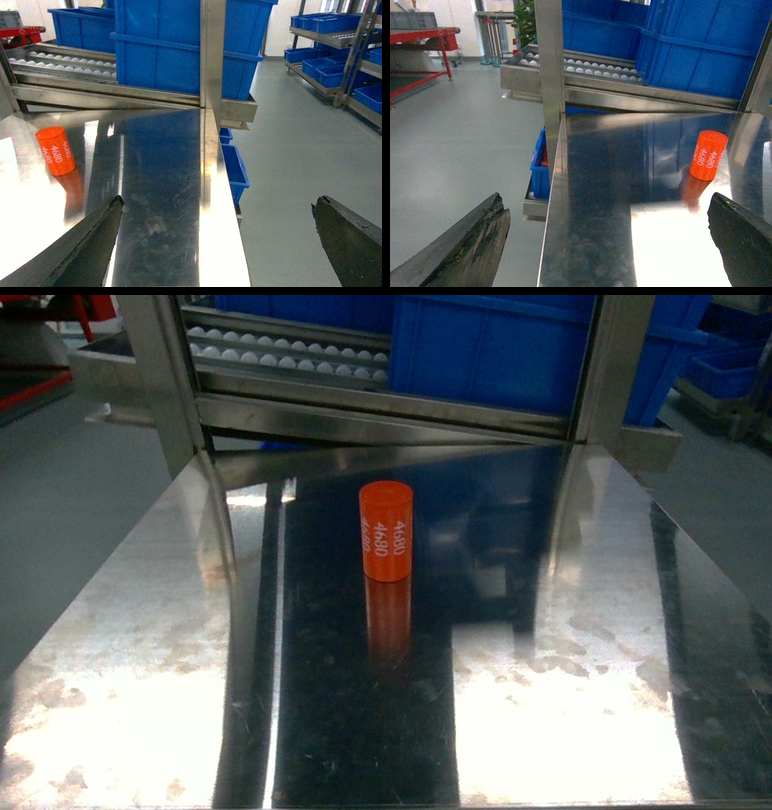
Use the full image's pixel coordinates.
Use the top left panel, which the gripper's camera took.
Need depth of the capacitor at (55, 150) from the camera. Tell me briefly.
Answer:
The distance from the camera to the capacitor at (55, 150) is 432 millimetres.
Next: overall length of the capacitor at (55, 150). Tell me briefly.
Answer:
The overall length of the capacitor at (55, 150) works out to 94 millimetres.
